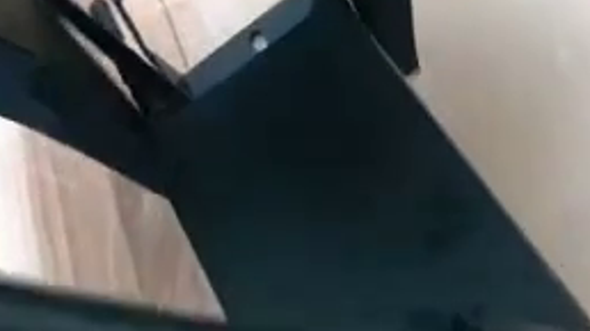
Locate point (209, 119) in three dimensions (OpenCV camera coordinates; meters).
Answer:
(-0.016, -0.009, 0.150)

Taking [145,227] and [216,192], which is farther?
[145,227]

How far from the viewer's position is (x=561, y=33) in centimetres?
18.0

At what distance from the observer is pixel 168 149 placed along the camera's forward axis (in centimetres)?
15.2

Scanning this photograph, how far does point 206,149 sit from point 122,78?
34 mm

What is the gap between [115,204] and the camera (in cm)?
22.0

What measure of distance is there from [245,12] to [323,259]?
120 mm

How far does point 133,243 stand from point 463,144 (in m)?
0.095

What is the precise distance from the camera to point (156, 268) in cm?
20.4

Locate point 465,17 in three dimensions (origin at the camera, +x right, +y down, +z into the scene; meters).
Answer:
(0.045, -0.039, 0.194)

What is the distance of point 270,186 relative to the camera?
0.136 m

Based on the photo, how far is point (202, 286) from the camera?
0.196 meters

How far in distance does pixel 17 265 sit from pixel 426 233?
14.9cm

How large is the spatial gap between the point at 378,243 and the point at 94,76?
0.237ft

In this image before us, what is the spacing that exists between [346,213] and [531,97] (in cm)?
7.3

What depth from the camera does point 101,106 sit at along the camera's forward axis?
15.1 cm

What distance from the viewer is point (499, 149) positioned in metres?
0.174

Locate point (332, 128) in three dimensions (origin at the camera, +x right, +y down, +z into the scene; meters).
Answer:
(0.007, -0.007, 0.137)

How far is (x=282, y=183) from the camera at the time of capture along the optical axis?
0.136 meters
